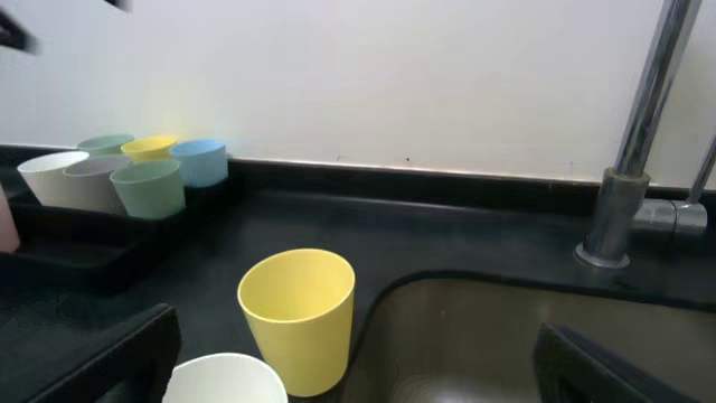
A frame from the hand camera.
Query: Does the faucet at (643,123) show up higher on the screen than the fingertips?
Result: yes
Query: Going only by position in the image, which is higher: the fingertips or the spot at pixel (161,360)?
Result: the fingertips
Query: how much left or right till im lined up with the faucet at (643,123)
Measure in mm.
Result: 249 millimetres to the right
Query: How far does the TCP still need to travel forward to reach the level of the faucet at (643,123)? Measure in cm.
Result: 27.4 centimetres
